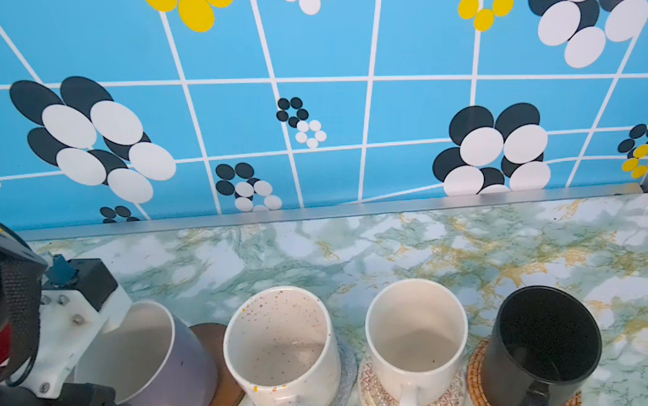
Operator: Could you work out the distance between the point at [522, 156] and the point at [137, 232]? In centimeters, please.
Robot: 53.4
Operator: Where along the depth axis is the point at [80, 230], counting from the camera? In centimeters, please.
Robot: 62.3
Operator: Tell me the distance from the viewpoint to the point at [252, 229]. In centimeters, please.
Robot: 57.2
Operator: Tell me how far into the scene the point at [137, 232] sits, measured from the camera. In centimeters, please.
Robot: 59.9
